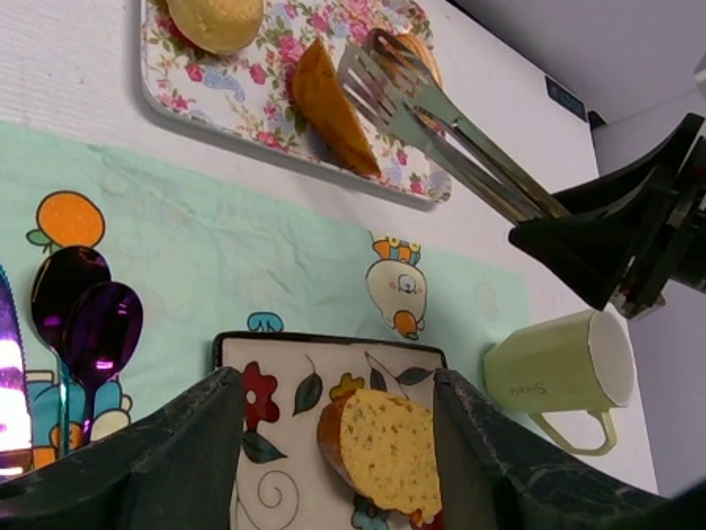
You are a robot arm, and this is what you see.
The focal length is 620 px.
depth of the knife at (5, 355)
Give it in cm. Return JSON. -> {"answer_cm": 29.5}
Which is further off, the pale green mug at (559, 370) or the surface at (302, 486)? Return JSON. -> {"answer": "pale green mug at (559, 370)"}
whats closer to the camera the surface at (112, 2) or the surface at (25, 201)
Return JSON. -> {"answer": "surface at (25, 201)"}
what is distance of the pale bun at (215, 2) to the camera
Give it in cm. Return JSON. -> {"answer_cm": 40.1}
